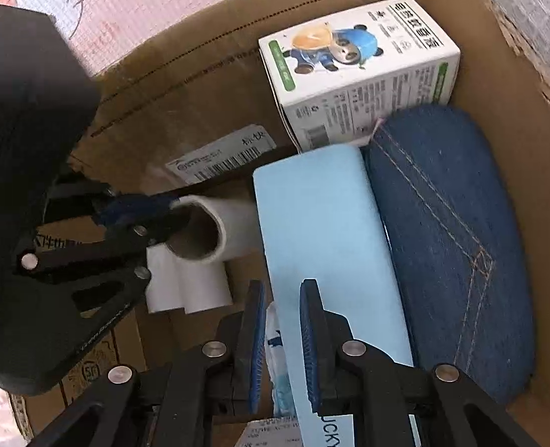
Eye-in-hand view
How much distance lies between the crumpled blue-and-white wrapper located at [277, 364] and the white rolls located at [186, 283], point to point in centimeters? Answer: 10.0 centimetres
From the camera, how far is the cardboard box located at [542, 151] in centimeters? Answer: 7.7 centimetres
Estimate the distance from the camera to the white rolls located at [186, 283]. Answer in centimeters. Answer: 24.4 centimetres
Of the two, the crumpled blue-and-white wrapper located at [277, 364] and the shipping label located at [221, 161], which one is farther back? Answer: the shipping label
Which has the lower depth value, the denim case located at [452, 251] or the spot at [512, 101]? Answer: the spot at [512, 101]
